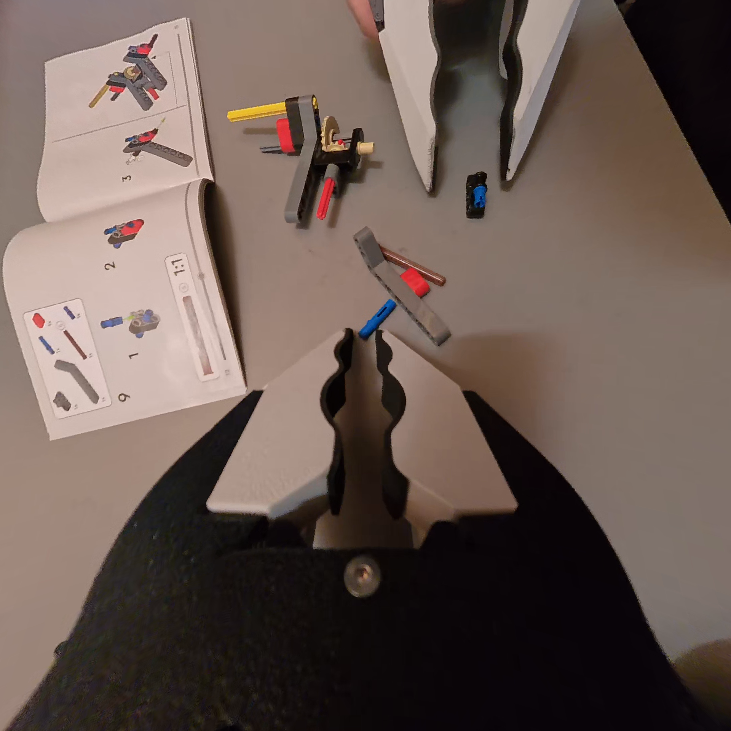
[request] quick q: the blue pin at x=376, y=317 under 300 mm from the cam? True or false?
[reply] True.
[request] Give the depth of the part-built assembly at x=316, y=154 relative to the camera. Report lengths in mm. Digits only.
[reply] 168
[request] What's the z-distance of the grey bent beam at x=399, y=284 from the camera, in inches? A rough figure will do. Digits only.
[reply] 6
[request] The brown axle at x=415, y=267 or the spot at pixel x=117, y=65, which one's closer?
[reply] brown axle at x=415, y=267
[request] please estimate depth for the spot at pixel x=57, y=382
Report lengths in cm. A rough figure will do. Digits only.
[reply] 15
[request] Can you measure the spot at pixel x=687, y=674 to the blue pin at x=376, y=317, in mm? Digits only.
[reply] 186
